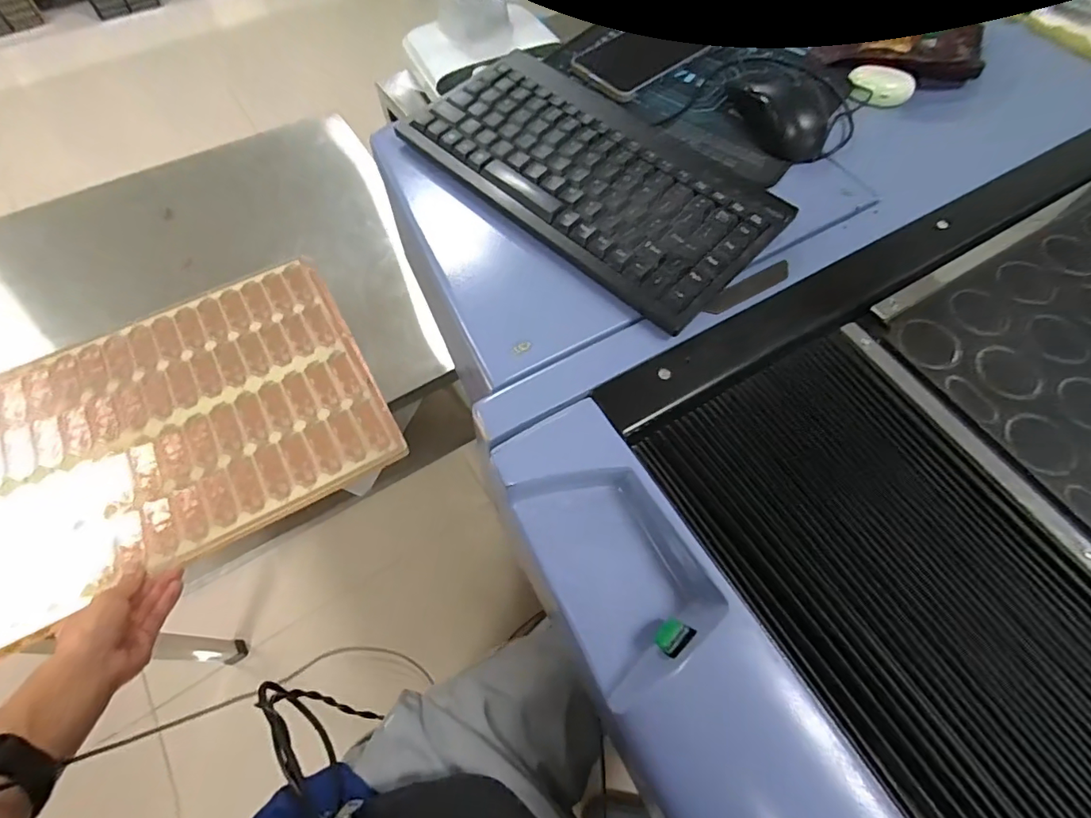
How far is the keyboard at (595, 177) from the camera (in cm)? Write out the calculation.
Opposite edges: (461, 83), (733, 279)
Real size ≈ 26.3 cm
Apparent size = √((733 − 461)² + (279 − 83)²) = 335 px
Focal length ≈ 510 px
Depth = focal length × real size ÷ apparent size = 510 × 26.3 ÷ 335 = 40.0 cm
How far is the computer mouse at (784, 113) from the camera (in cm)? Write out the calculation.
Opposite edges: (728, 101), (825, 102)
Real size ≈ 8.5 cm
Apparent size = √((825 − 728)² + (102 − 101)²) = 97 px
Depth = focal length × real size ÷ apparent size = 510 × 8.5 ÷ 97 = 44.7 cm
